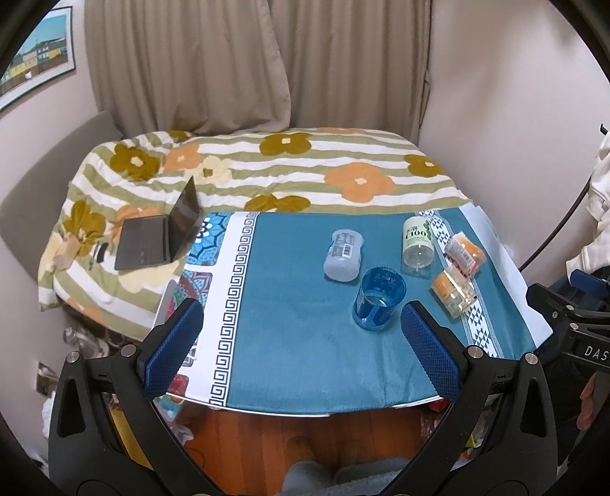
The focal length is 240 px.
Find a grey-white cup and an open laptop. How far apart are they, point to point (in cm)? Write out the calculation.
Grey-white cup: pixel (343, 255), depth ≈ 37.2 cm
Open laptop: pixel (159, 236), depth ≈ 75.0 cm
Difference across the image ≈ 59.1 cm
Depth difference = 75.0 − 37.2 = 37.8 cm
Distance = √(difference across the image² + depth difference²) = √(59.1² + 37.8²) = 70.2 cm
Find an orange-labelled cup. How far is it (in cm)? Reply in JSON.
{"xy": [454, 293], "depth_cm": 32.2}
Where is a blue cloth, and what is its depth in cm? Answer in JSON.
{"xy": [297, 305], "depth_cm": 37.6}
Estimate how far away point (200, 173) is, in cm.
101.4
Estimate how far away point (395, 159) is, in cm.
108.8
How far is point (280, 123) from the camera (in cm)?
127.9
